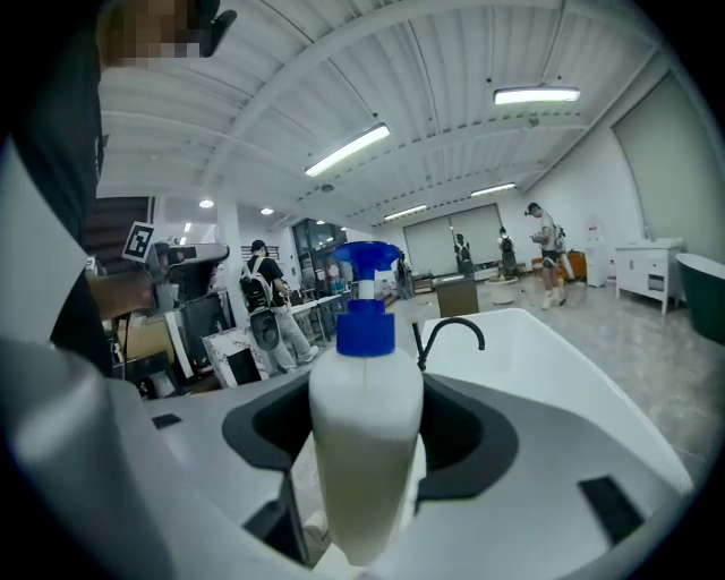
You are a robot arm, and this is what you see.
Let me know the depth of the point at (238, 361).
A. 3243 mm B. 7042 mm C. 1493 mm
C. 1493 mm
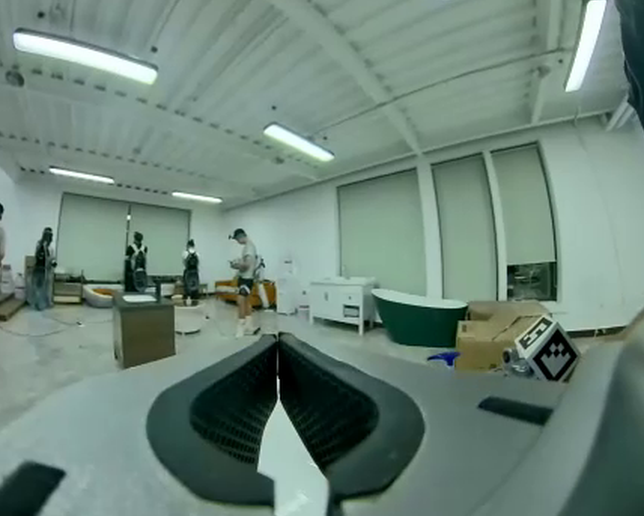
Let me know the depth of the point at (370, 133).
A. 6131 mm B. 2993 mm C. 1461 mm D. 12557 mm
B. 2993 mm
